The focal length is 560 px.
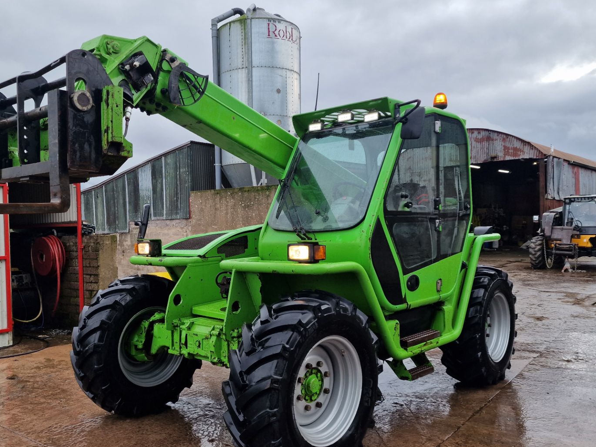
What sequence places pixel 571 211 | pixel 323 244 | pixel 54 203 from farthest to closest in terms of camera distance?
pixel 571 211
pixel 323 244
pixel 54 203

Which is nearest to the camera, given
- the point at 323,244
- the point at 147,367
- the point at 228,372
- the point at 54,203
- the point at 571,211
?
the point at 54,203

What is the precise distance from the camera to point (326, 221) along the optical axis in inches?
160

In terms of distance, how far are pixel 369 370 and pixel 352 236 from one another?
0.88 m

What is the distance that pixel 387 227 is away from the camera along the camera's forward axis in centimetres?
403

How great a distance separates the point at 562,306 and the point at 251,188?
578cm

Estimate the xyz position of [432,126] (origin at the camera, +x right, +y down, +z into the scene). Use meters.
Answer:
(1.08, -0.78, 4.68)

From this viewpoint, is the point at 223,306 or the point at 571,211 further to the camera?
the point at 571,211

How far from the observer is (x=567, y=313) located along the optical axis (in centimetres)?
947

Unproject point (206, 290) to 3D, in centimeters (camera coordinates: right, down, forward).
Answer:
(-72, 53, 437)

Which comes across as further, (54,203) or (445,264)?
(445,264)

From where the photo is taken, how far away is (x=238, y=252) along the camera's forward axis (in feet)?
15.3

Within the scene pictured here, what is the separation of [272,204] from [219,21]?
10.0 meters

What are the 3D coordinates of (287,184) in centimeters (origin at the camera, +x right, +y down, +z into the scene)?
(-9, -31, 444)

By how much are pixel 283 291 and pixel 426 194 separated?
1382 mm

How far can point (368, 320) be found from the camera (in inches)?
153

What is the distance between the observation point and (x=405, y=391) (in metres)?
5.17

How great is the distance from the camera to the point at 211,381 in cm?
549

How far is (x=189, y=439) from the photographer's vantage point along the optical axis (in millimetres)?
3962

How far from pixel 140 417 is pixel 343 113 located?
2.89 metres

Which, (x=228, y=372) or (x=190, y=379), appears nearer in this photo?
(x=190, y=379)

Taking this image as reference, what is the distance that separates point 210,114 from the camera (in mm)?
4076

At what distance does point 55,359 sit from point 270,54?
8.63 metres
